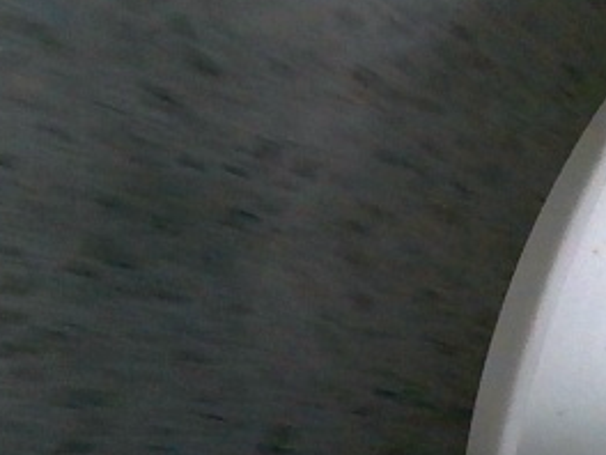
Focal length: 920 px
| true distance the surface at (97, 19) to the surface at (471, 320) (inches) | 2.3 |
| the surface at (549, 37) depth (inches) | 5.0 |
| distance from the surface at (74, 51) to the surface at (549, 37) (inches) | 2.5 |
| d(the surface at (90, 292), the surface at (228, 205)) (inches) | 0.7 |
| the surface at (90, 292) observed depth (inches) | 4.1 |
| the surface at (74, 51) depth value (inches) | 4.1 |
